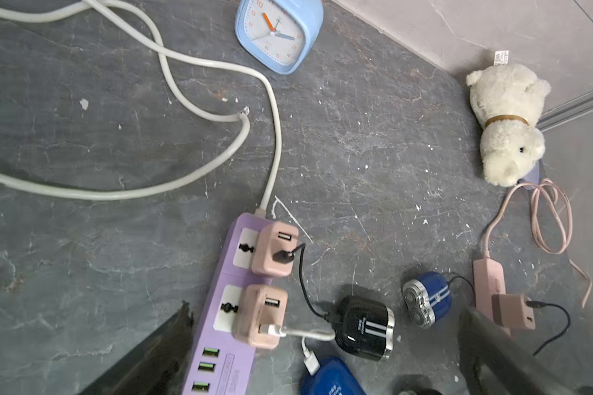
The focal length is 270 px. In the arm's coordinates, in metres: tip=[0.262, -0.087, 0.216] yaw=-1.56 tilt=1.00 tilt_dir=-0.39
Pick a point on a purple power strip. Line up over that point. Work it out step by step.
Purple power strip: pixel (215, 362)
Spot straight below the gripper: (221, 314)
Gap right in the image: about 0.001 m
Gap up in the image: about -0.034 m
Image right, in the arm's axes = (cos(yaw), sin(yaw)) = (cos(-1.56), sin(-1.56)) = (0.011, -1.000)
Image up, in the arm's axes = (-sin(yaw), cos(yaw)) = (1.000, 0.011)
Move = gap right * image right + gap up * image up = 0.001 * (0.011, -1.000) + (-0.034) * (1.000, 0.011) = (-0.034, -0.001) m
New position = tip + move = (0.262, -0.087) + (-0.034, -0.001) = (0.228, -0.088) m
Distance to move = sqrt((-0.034)^2 + (-0.001)^2) = 0.034 m
Lined up before the move (within 0.02 m)? 0.034 >= 0.02, so no
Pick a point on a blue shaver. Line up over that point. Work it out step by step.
Blue shaver: pixel (333, 391)
Spot straight below the gripper: (221, 314)
Gap right in the image: about 0.112 m
Gap up in the image: about -0.065 m
Image right, in the arm's axes = (cos(yaw), sin(yaw)) = (cos(-1.56), sin(-1.56)) = (0.011, -1.000)
Image up, in the arm's axes = (-sin(yaw), cos(yaw)) = (1.000, 0.011)
Move = gap right * image right + gap up * image up = 0.112 * (0.011, -1.000) + (-0.065) * (1.000, 0.011) = (-0.064, -0.113) m
New position = tip + move = (0.262, -0.087) + (-0.064, -0.113) = (0.198, -0.200) m
Distance to move = sqrt((-0.064)^2 + (-0.113)^2) = 0.130 m
Lined up before the move (within 0.02 m)? 0.130 >= 0.02, so no
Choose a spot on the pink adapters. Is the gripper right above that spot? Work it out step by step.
Pink adapters: pixel (260, 317)
Spot straight below the gripper: (221, 314)
Gap right in the image: about 0.019 m
Gap up in the image: about -0.001 m
Image right, in the arm's axes = (cos(yaw), sin(yaw)) = (cos(-1.56), sin(-1.56)) = (0.011, -1.000)
Image up, in the arm's axes = (-sin(yaw), cos(yaw)) = (1.000, 0.011)
Move = gap right * image right + gap up * image up = 0.019 * (0.011, -1.000) + (-0.001) * (1.000, 0.011) = (-0.001, -0.019) m
New position = tip + move = (0.262, -0.087) + (-0.001, -0.019) = (0.261, -0.106) m
Distance to move = sqrt((-0.001)^2 + (-0.019)^2) = 0.019 m
Lined up (within 0.02 m)? 0.019 < 0.02, so yes
